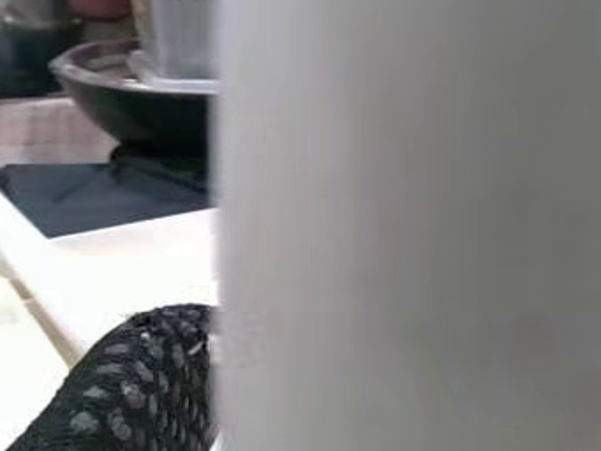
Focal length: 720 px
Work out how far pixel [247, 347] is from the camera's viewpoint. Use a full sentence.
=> In this image, the depth of pixel [247, 347] is roughly 2.6 inches.
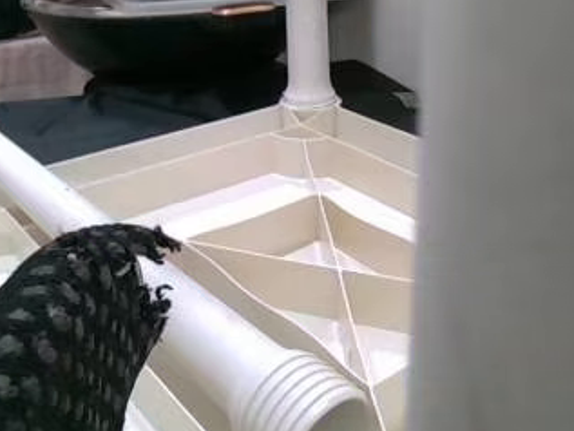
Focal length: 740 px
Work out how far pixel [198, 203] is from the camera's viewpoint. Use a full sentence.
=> In this image, the depth of pixel [198, 203] is roughly 20.6 inches.
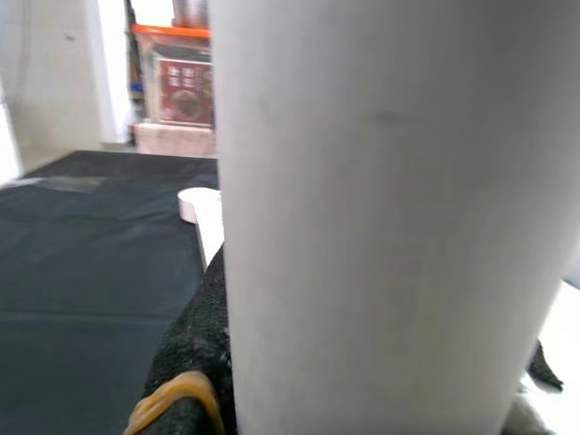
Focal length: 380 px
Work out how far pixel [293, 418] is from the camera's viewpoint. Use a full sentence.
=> In this image, the depth of pixel [293, 418] is roughly 2.4 inches.
